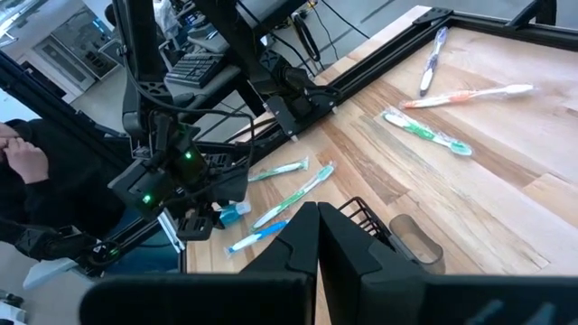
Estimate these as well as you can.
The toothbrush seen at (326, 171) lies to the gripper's right.
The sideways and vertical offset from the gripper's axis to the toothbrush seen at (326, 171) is 54 millimeters to the right and 142 millimeters down.
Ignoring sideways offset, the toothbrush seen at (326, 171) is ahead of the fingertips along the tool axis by 390 millimeters.
